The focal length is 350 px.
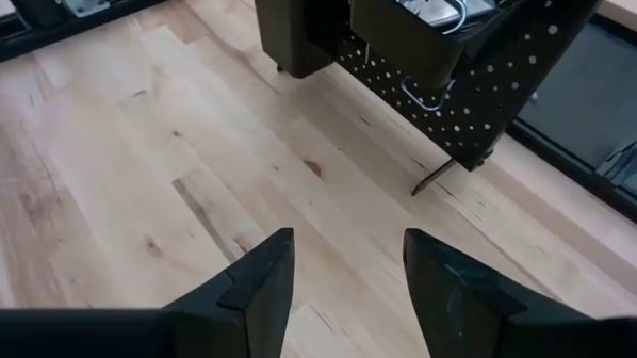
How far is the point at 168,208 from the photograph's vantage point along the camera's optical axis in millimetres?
365

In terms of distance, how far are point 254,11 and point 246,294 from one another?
0.586 m

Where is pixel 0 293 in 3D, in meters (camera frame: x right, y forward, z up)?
(-0.292, 0.313, -0.105)

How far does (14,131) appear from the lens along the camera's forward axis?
0.414 metres

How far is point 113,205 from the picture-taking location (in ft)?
1.196

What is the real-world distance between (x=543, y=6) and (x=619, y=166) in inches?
10.17

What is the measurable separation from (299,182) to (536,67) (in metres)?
0.243

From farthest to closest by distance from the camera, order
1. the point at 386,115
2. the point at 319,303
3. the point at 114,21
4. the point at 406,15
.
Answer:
1. the point at 114,21
2. the point at 386,115
3. the point at 319,303
4. the point at 406,15

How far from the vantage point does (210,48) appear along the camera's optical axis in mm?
508

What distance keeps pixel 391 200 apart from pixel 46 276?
0.350 m

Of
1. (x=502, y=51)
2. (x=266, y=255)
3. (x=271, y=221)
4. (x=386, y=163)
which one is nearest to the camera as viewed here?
(x=266, y=255)

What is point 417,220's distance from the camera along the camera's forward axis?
366mm

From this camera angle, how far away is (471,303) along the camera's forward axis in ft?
0.221

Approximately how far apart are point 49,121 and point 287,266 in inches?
18.88

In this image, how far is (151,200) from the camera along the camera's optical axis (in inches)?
14.53

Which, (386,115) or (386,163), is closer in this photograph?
(386,163)

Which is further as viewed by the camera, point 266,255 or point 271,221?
point 271,221

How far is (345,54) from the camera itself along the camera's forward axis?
43.4cm

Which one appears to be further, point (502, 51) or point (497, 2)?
point (502, 51)

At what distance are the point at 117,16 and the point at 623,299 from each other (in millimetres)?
742

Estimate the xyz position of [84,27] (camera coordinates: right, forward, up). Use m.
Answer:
(-0.354, 0.516, 0.230)

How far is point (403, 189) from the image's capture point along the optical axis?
38.6cm

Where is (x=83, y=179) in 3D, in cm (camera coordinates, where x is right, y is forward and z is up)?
(-26.2, 38.1, -0.1)
